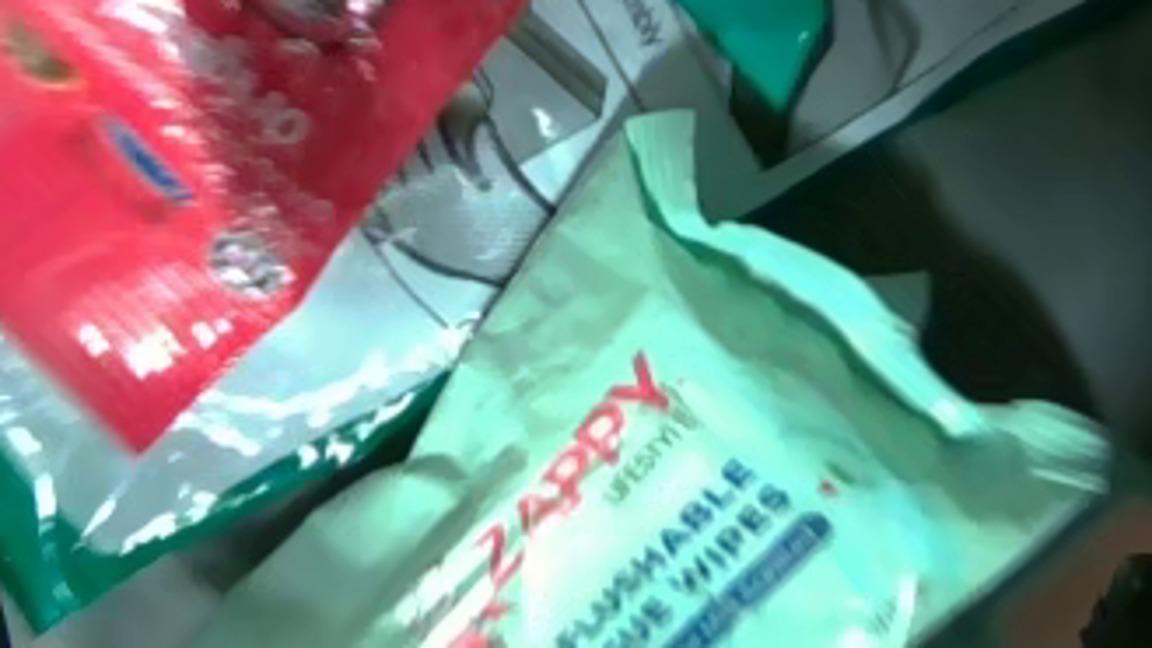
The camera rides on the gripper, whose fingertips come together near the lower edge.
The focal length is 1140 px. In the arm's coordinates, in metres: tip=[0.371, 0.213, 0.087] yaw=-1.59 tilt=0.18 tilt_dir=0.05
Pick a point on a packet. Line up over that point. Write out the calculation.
Packet: at (705, 499)
Going straight down, the gripper lands at: (533, 396)
Offset right in the picture ≈ 0.020 m
Offset up in the picture ≈ -0.010 m
Picture right, in the arm's axes = (cos(yaw), sin(yaw)) = (cos(-1.59), sin(-1.59)) = (-0.019, -1.000)
Picture up, in the arm's axes = (-sin(yaw), cos(yaw)) = (1.000, -0.019)
Move = offset right × picture right + offset up × picture up = 0.020 × (-0.019, -1.000) + (-0.010) × (1.000, -0.019) = (-0.010, -0.020) m
Target = tip + move = (0.371, 0.213) + (-0.010, -0.020) = (0.361, 0.193) m
Length of the move = √((-0.010)² + (-0.020)²) = 0.022 m
Lined up before moving (within 0.02 m)? 0.022 ≥ 0.02, so no
